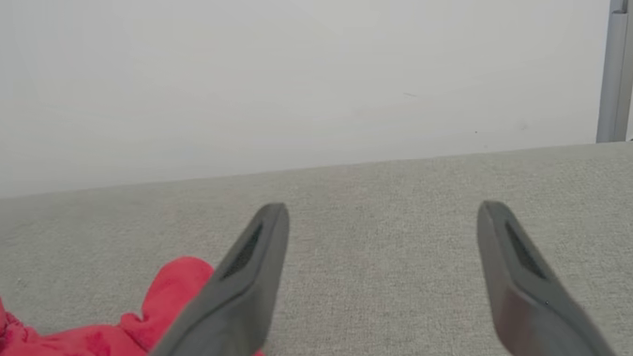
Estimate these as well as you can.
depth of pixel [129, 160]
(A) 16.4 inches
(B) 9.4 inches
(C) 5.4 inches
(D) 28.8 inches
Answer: (D)
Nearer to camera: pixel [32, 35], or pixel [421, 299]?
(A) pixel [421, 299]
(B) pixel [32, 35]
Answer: (A)
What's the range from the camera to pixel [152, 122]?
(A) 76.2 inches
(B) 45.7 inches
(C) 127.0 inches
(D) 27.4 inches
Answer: (D)
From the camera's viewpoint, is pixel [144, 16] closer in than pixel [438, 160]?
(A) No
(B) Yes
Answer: (A)
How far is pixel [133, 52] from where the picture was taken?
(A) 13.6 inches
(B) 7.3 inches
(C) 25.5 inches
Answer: (C)
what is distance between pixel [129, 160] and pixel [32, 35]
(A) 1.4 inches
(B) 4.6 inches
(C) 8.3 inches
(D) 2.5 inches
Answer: (C)
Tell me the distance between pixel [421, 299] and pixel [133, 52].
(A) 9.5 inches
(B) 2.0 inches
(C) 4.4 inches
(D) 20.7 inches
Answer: (D)
